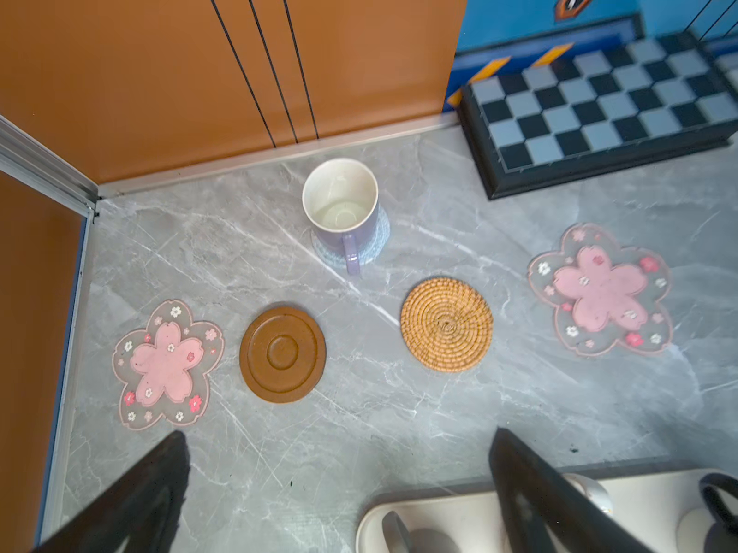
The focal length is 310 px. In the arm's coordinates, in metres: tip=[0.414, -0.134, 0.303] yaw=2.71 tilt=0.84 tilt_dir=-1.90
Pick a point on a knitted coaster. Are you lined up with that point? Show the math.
Knitted coaster: at (447, 315)
Going straight down, the gripper lands at: (363, 412)
Offset right in the image ~ 0.107 m
Offset up in the image ~ 0.101 m
Image right, in the arm's axes = (cos(yaw), sin(yaw)) = (cos(2.71), sin(2.71)) = (-0.908, 0.418)
Image up, in the arm's axes = (-sin(yaw), cos(yaw)) = (-0.418, -0.908)
Move = offset right * image right + offset up * image up = 0.107 * (-0.908, 0.418) + 0.101 * (-0.418, -0.908) = (-0.139, -0.047) m
Target = tip + move = (0.414, -0.134) + (-0.139, -0.047) = (0.275, -0.181) m
Distance to move = sqrt((-0.139)**2 + (-0.047)**2) = 0.147 m
Lined up (within 0.02 m)? 0.147 >= 0.02, so no
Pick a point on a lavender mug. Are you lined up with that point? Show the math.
Lavender mug: at (339, 194)
Going straight down, the gripper lands at: (363, 412)
Offset right in the image ~ -0.020 m
Offset up in the image ~ 0.245 m
Image right, in the arm's axes = (cos(yaw), sin(yaw)) = (cos(2.71), sin(2.71)) = (-0.908, 0.418)
Image up, in the arm's axes = (-sin(yaw), cos(yaw)) = (-0.418, -0.908)
Move = offset right * image right + offset up * image up = -0.020 * (-0.908, 0.418) + 0.245 * (-0.418, -0.908) = (-0.084, -0.231) m
Target = tip + move = (0.414, -0.134) + (-0.084, -0.231) = (0.330, -0.365) m
Distance to move = sqrt((-0.084)**2 + (-0.231)**2) = 0.246 m
Lined up (within 0.02 m)? 0.246 >= 0.02, so no
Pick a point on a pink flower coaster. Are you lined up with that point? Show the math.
Pink flower coaster: at (604, 283)
Going straight down, the gripper lands at: (363, 412)
Offset right in the image ~ 0.293 m
Offset up in the image ~ 0.132 m
Image right, in the arm's axes = (cos(yaw), sin(yaw)) = (cos(2.71), sin(2.71)) = (-0.908, 0.418)
Image up, in the arm's axes = (-sin(yaw), cos(yaw)) = (-0.418, -0.908)
Move = offset right * image right + offset up * image up = 0.293 * (-0.908, 0.418) + 0.132 * (-0.418, -0.908) = (-0.321, 0.003) m
Target = tip + move = (0.414, -0.134) + (-0.321, 0.003) = (0.093, -0.131) m
Distance to move = sqrt((-0.321)**2 + 0.003**2) = 0.321 m
Lined up (within 0.02 m)? 0.321 >= 0.02, so no
